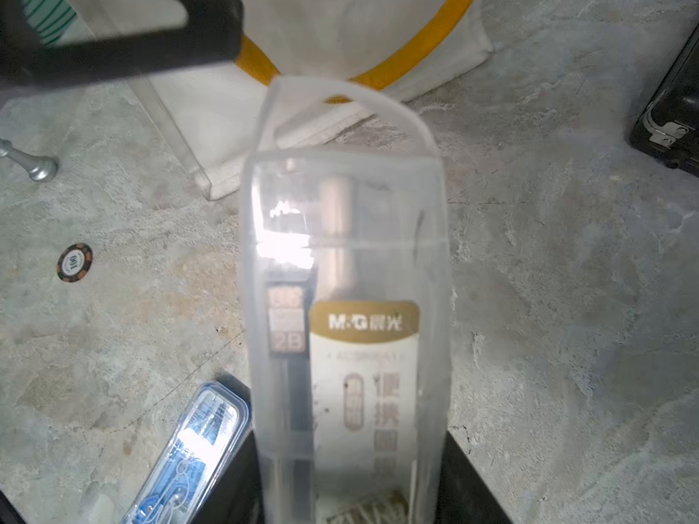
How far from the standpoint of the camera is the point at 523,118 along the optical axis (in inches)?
12.38

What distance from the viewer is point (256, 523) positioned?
8.3cm

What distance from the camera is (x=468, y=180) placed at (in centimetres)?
30.7

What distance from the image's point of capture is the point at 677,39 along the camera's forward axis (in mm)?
312

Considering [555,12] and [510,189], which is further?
[555,12]

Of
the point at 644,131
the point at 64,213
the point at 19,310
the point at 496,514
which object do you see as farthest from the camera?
the point at 64,213

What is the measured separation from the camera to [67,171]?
383mm

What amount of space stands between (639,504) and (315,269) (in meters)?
0.300

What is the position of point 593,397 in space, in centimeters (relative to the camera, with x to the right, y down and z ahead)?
(18.0, 9.3, 24.7)

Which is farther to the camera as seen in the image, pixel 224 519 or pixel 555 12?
pixel 555 12

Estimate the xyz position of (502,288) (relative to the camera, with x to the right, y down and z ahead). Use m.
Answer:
(0.127, 0.021, 0.277)

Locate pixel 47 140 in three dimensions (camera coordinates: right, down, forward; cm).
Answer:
(-37.1, -14.0, 40.1)

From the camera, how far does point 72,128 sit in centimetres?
40.0

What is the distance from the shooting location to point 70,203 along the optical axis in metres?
0.369

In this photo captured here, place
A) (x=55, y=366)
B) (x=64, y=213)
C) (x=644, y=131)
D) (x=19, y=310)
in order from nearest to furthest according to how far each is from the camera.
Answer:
1. (x=644, y=131)
2. (x=55, y=366)
3. (x=19, y=310)
4. (x=64, y=213)

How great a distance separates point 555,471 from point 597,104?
29.4 centimetres

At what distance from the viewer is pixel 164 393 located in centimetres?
29.4

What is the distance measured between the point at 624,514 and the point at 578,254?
0.566 ft

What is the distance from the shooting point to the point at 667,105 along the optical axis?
9.60 inches

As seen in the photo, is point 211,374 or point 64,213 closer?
point 211,374

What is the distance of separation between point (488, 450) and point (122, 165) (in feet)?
1.471

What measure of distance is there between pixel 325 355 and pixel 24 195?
19.69 inches

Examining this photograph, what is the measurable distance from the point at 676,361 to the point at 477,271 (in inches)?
5.86
